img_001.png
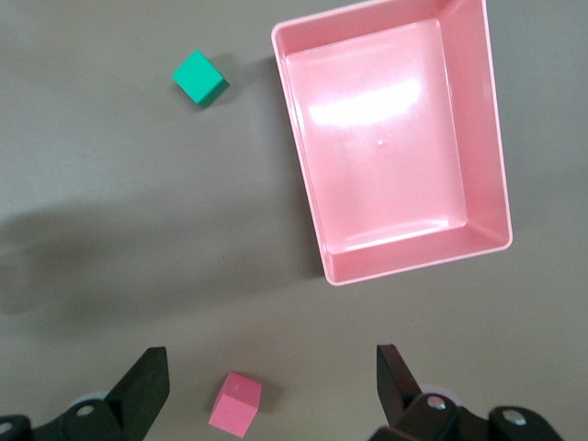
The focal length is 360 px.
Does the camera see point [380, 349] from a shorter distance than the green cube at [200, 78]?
Yes.

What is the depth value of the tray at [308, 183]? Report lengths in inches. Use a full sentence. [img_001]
The camera's distance to the tray at [308, 183] comes out to 17.6 in.

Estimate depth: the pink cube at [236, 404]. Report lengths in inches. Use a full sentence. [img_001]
Relative to the camera, the pink cube at [236, 404] sits at a depth of 21.4 in.

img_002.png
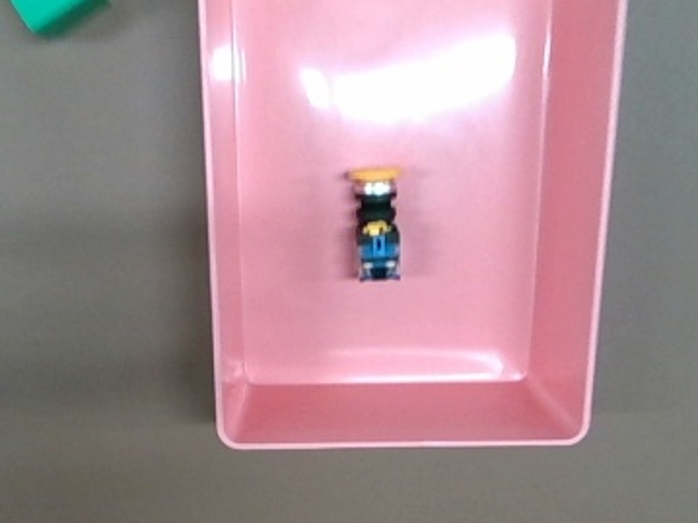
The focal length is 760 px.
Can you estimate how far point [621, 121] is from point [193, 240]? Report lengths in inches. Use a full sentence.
The Euclidean distance from point [193, 240] to point [621, 121] measures 12.5 in.

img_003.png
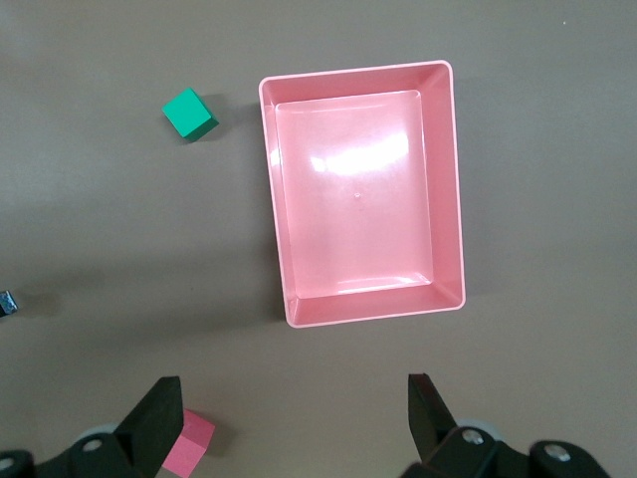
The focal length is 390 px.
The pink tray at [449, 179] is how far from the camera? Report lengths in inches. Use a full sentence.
The pink tray at [449, 179] is at a depth of 20.2 in.

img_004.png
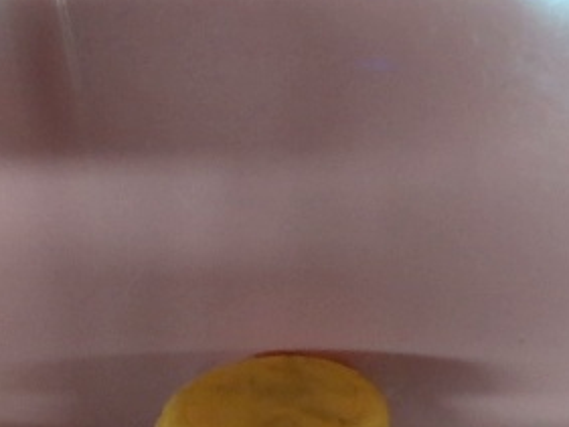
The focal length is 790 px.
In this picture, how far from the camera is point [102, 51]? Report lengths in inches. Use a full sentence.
Looking through the camera, point [102, 51] is about 5.5 in away.

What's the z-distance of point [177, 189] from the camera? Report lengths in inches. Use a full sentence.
Along the camera's viewing axis, point [177, 189] is 5.6 in out.

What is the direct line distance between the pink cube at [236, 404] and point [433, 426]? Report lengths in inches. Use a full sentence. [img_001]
A straight line from the pink cube at [236, 404] to point [433, 426] would be 20.4 in long.

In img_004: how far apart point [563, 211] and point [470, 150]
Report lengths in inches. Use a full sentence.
The actual distance between point [563, 211] and point [470, 150] is close to 0.8 in.

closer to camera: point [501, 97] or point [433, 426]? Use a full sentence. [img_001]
Between point [501, 97] and point [433, 426], the one closer to the camera is point [433, 426].

